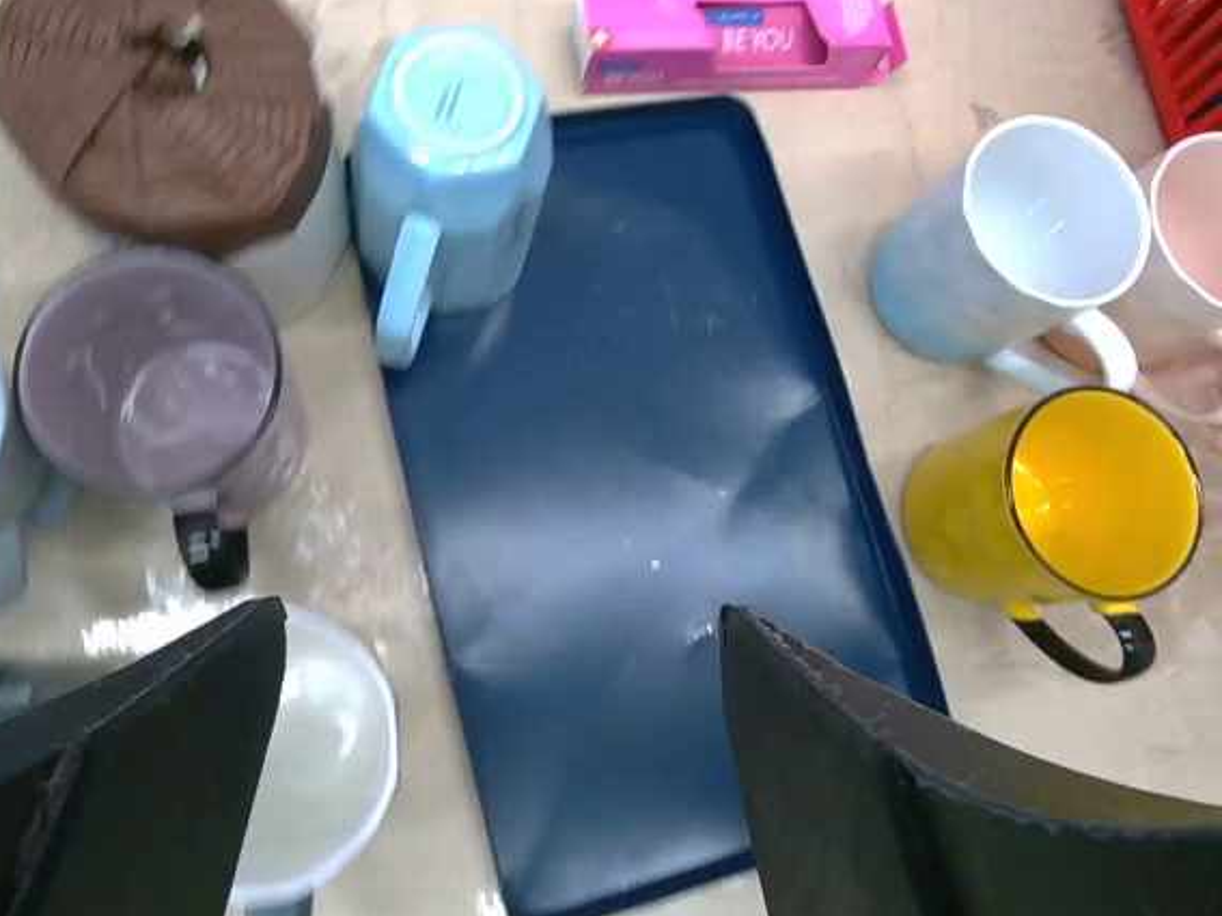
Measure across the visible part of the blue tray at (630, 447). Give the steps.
Real span ≈ 21.6 cm
Opposite edges: (426, 565), (856, 428)
Span in the image = √((856 - 426)² + (565 - 428)²) = 451 px
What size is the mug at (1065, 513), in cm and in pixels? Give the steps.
Real span ≈ 10.4 cm
Opposite edges: (1002, 609), (1139, 403)
Span in the image = √((1139 - 1002)² + (609 - 403)²) = 247 px
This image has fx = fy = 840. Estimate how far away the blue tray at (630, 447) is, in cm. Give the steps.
Distance = focal length · real span / span in the image = 840 · 21.6 / 451 = 40.2 cm
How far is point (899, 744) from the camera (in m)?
0.084
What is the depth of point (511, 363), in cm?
39.6
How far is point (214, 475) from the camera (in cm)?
28.5
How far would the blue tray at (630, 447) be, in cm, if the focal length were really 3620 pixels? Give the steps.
Distance = focal length · real span / span in the image = 3620 · 21.6 / 451 = 173.4 cm
